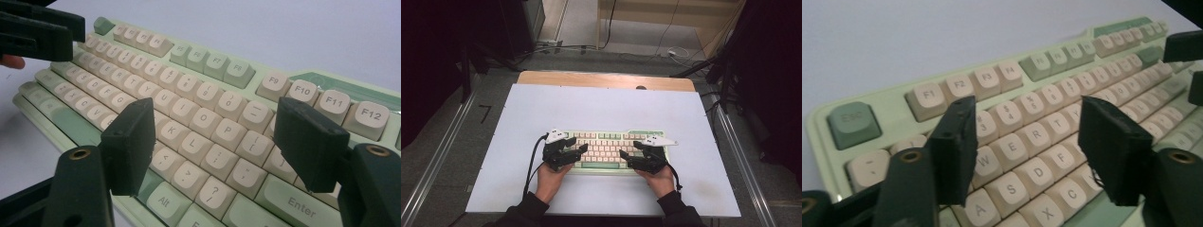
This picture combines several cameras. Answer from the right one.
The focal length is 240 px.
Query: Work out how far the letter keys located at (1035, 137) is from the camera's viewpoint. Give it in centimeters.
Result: It's roughly 14.1 centimeters from the lens.
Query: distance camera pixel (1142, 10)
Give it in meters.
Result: 0.395 meters or so.
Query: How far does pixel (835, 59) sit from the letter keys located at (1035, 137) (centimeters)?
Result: Somewhere around 15.4 centimeters.
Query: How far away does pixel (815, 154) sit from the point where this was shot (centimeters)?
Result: 10.7 centimeters.
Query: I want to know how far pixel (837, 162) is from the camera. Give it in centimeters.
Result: I'd estimate 10.7 centimeters.
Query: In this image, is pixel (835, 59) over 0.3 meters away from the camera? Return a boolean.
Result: false
